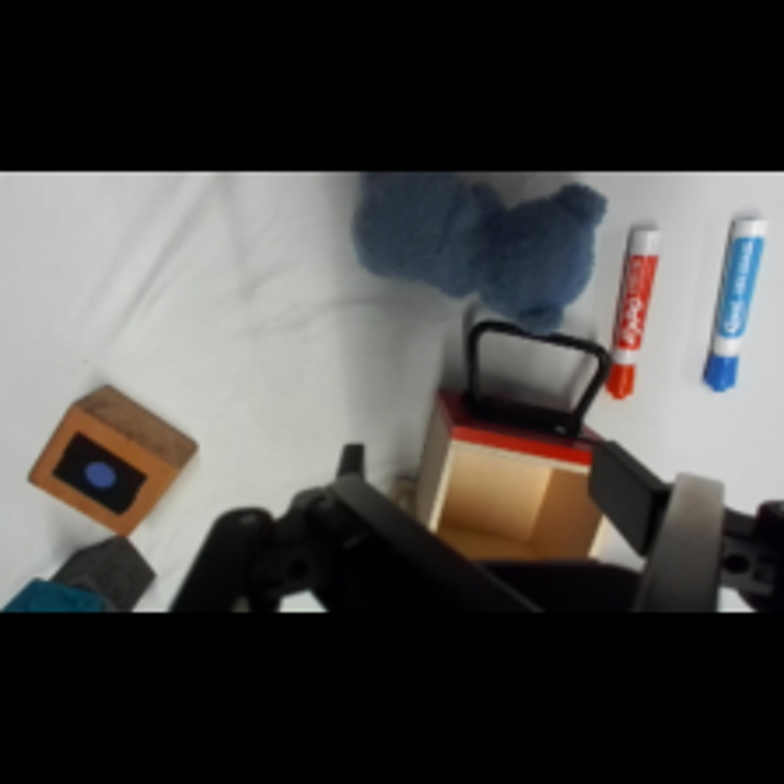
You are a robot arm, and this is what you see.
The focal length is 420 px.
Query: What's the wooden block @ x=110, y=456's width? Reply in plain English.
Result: My estimate is 0.088 metres.
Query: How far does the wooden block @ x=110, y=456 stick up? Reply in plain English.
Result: It's 0.038 metres tall.
